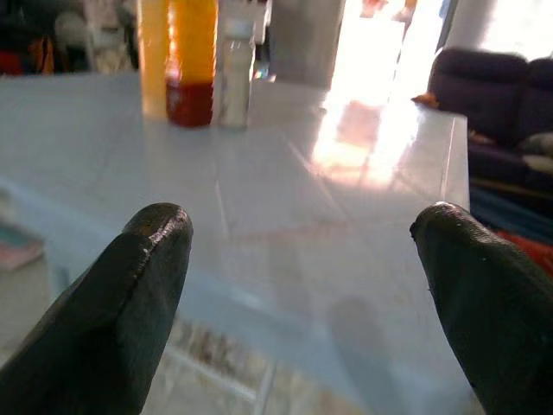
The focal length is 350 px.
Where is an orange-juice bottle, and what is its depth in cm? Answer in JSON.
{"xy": [191, 17], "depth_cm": 41.8}
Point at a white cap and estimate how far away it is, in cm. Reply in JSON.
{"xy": [237, 28], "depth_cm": 44.2}
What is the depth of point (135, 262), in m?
0.067
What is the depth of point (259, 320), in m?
0.187
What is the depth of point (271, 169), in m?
0.364
